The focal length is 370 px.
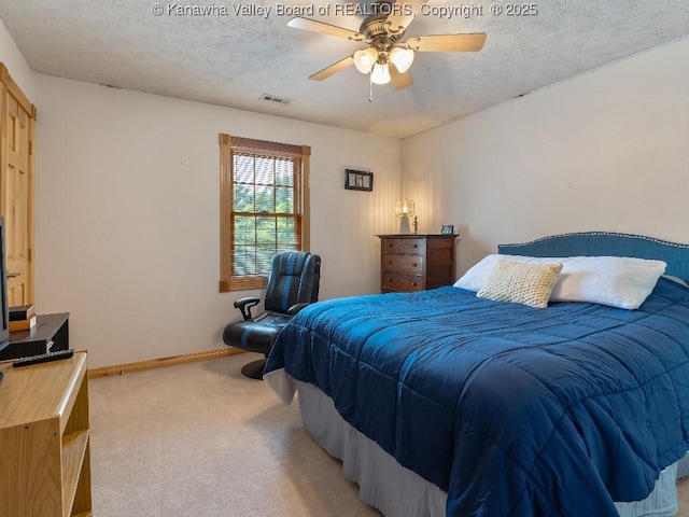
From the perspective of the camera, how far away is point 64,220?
3.08 meters

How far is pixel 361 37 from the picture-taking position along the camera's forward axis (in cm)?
201

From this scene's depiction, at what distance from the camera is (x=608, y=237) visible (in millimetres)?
2814

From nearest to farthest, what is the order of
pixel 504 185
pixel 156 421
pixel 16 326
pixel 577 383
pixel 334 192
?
pixel 577 383, pixel 16 326, pixel 156 421, pixel 504 185, pixel 334 192

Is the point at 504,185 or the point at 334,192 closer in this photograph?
the point at 504,185

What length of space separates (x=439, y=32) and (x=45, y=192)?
322 centimetres

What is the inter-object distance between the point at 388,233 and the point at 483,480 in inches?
154

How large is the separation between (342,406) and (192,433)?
1188 millimetres

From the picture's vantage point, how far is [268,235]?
4059 mm

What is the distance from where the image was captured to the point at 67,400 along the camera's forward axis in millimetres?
1033

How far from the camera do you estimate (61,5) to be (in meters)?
2.11

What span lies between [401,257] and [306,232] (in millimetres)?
1096

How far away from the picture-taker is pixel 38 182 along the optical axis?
2.97 meters

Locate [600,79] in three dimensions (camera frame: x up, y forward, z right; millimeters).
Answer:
(1386, 2869, 1977)

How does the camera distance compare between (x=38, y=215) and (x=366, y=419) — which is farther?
(x=38, y=215)

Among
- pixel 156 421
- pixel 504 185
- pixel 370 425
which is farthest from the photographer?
pixel 504 185

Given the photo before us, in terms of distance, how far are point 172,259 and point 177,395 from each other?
1301mm

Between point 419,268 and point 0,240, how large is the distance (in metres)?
3.21

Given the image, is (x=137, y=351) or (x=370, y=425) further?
(x=137, y=351)

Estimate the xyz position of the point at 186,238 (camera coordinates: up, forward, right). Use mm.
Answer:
(193, 3590, -1526)

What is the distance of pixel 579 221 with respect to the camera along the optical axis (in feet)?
9.94

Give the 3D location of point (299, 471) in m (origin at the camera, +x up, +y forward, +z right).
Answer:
(-1.10, 1.92, -0.23)

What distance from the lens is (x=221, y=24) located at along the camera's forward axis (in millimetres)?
2293
